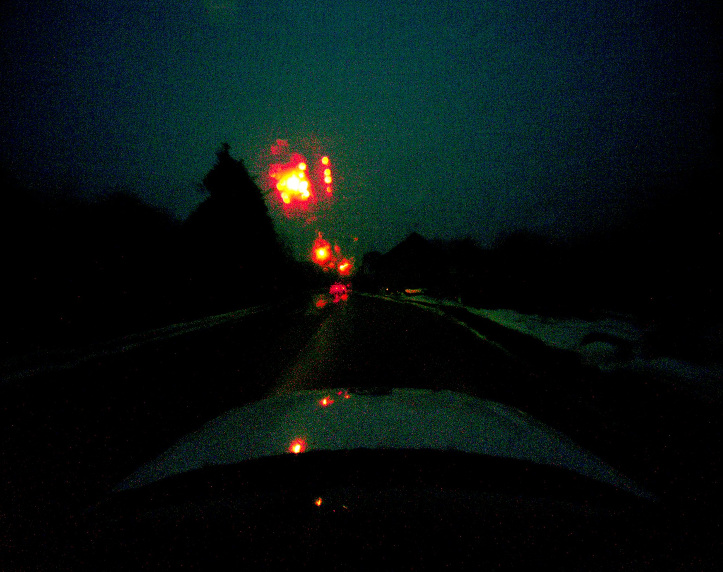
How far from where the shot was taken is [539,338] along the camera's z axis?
719 centimetres

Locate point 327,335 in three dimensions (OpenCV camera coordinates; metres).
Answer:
(-1.24, 1.58, 8.58)

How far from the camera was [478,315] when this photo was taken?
1274 centimetres

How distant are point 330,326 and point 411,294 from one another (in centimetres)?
2522

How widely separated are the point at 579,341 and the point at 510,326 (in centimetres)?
266

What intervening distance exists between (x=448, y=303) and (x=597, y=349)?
14614mm

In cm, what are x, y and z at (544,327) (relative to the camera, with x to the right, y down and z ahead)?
(567, 135, 861)

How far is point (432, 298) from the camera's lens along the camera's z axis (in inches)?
1085

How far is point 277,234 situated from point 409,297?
50.1 feet

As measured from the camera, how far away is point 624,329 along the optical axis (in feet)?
27.6

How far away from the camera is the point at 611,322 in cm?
991

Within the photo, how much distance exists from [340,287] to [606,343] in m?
43.3

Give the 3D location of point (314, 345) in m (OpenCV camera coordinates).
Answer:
(-1.37, 1.57, 7.13)

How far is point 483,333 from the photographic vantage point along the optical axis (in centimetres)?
803

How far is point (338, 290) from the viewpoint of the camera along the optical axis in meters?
48.5

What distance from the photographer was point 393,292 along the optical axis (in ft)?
127

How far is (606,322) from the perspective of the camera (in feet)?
31.9

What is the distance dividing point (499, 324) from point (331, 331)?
596 cm
